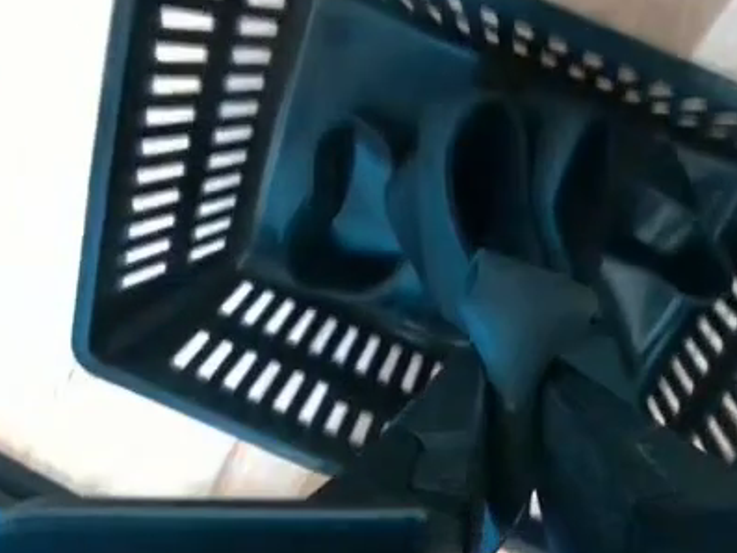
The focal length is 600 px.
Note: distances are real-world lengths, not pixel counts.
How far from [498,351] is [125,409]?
0.183m

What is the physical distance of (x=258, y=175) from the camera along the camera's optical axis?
0.176 metres

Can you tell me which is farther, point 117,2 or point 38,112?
point 38,112

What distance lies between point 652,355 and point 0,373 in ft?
0.770

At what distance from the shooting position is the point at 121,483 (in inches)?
9.93

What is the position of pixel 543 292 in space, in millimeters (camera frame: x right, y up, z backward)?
(29, -3, -98)

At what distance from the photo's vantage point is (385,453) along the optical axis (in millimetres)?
69

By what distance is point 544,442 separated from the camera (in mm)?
89

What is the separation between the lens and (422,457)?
0.066m

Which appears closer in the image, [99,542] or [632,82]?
[99,542]

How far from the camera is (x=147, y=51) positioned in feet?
0.403

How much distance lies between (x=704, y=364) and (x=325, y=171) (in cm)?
10.9

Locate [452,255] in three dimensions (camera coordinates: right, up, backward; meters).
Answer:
(0.017, 0.004, -0.122)

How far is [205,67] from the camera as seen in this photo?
139mm

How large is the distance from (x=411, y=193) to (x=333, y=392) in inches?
2.31

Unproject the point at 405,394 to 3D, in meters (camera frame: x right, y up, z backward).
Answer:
(0.011, -0.033, -0.167)

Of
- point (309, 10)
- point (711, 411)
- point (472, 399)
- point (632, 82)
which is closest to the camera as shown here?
point (472, 399)

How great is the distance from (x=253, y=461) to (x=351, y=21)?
15.7cm

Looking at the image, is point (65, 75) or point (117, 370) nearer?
point (117, 370)

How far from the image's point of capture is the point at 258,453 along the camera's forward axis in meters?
0.226

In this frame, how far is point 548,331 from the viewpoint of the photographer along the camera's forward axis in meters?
0.094

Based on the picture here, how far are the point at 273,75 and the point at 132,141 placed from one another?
0.045 metres

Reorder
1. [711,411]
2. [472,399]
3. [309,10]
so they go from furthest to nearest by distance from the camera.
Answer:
[309,10] > [711,411] > [472,399]
